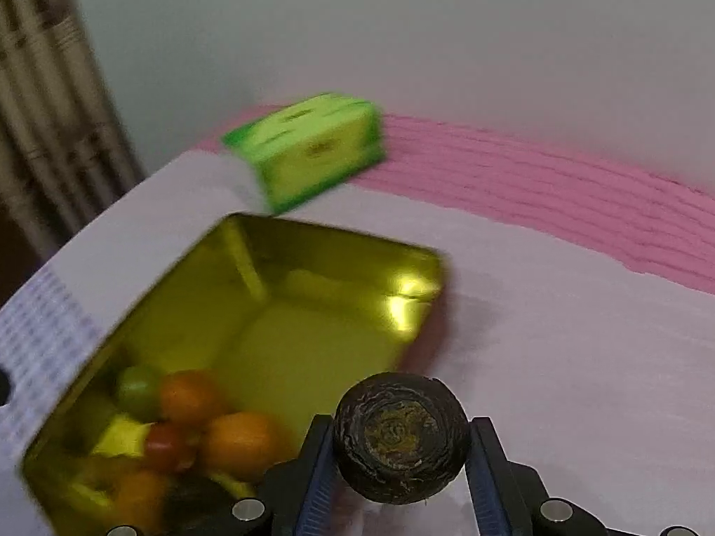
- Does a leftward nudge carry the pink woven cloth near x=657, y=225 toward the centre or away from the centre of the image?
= toward the centre
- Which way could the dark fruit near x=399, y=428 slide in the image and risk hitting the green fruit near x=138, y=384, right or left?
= left
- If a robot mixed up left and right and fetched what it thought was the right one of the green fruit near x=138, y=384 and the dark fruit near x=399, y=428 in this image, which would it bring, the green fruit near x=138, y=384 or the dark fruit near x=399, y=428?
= the green fruit
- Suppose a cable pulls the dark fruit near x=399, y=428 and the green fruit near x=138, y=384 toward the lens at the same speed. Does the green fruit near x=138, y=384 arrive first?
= no
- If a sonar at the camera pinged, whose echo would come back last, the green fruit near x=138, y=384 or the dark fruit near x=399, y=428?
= the green fruit
